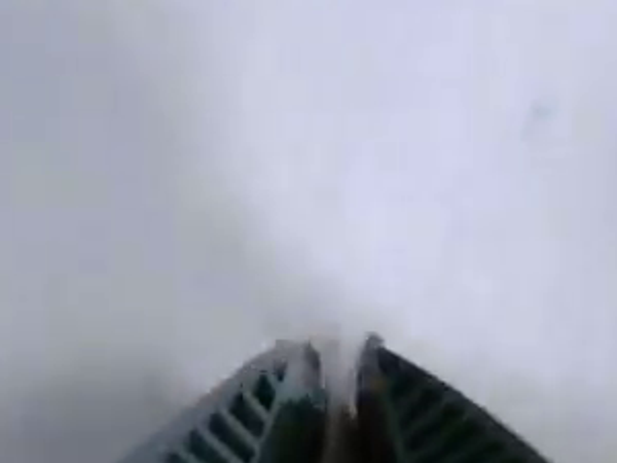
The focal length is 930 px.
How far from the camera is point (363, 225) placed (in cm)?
19.4

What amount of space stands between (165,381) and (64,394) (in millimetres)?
21

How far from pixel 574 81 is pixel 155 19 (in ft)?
0.29

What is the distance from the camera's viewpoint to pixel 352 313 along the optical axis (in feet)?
0.64

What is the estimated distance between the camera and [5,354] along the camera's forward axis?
0.20m

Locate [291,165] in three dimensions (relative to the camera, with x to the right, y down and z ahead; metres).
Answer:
(-0.004, -0.014, 0.195)

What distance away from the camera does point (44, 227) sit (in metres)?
0.20

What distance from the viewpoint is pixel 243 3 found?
197 millimetres

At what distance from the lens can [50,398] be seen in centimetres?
19.9

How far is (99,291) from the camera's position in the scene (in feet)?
0.65

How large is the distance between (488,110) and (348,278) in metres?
0.05

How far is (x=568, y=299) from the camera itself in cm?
19.0

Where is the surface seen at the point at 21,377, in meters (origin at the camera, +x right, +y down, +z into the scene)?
(-0.060, 0.030, 0.200)

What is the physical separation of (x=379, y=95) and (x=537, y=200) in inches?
1.57

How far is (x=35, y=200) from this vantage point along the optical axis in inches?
7.86

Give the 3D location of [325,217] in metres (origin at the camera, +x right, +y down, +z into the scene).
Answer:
(0.004, -0.003, 0.194)

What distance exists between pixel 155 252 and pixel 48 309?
25 mm

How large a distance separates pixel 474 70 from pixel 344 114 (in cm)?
2.9
